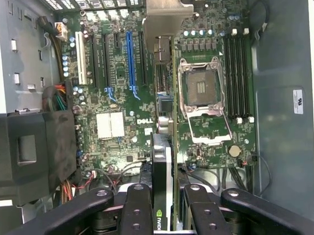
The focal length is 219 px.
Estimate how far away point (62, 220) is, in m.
0.078
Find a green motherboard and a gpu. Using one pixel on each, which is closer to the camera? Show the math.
Green motherboard: pixel (114, 102), depth ≈ 37.1 cm
Gpu: pixel (163, 160), depth ≈ 12.9 cm
Compare the depths: 12.9 < 37.1
Closer: gpu
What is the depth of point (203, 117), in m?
0.376
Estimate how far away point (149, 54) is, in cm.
36.9
